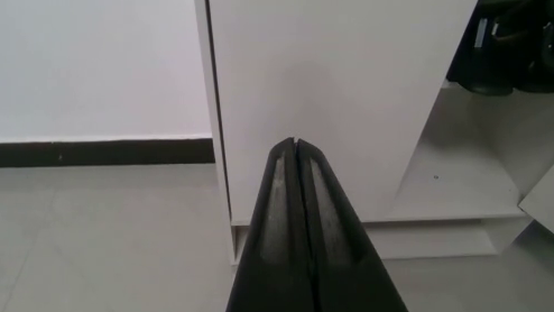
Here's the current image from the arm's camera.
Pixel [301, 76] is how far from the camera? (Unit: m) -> 0.301 m.
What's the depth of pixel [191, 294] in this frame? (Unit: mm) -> 496 mm.
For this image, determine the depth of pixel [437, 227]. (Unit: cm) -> 57.3 cm.
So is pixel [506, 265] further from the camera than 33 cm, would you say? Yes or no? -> Yes.
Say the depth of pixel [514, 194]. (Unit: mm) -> 490 mm.
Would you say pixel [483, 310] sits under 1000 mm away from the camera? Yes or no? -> Yes.
